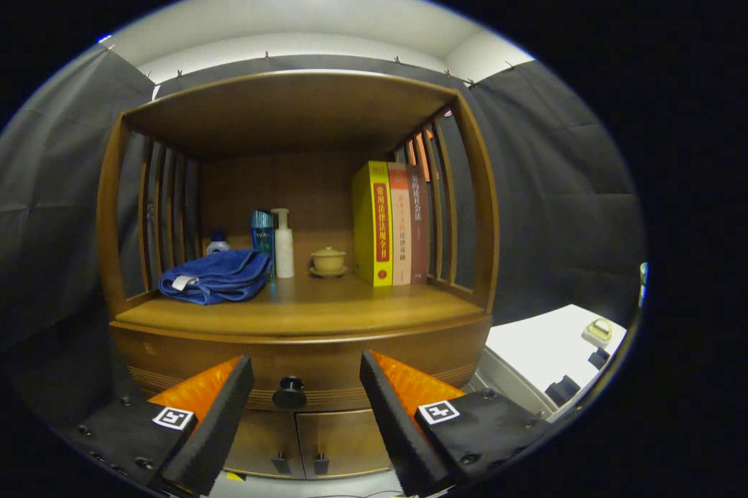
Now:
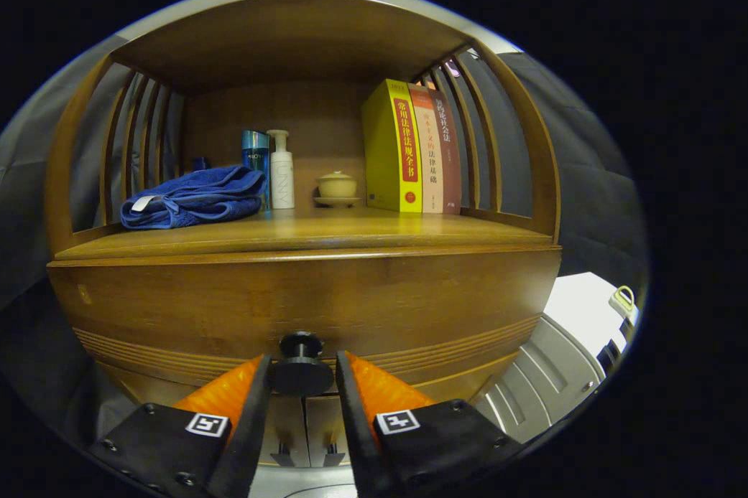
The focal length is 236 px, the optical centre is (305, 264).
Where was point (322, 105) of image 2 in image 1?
[318, 179]
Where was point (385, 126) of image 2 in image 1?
[366, 209]
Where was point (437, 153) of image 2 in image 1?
[407, 233]
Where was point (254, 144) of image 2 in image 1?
[261, 223]
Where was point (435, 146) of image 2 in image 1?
[406, 226]
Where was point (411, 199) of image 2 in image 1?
[383, 275]
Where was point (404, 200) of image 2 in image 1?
[377, 277]
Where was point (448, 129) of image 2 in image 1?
[419, 207]
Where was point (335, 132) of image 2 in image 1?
[328, 206]
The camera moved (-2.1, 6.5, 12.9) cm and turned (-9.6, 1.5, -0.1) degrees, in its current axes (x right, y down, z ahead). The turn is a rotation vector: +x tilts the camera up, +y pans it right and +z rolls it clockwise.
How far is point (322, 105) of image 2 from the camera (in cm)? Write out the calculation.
Same point in image 1: (318, 179)
Lens distortion: too large to triangulate
Depth by eye: about 43.8 cm
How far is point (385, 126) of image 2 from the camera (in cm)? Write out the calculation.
Same point in image 1: (366, 209)
Lens distortion: too large to triangulate
Depth by eye: about 33.3 cm
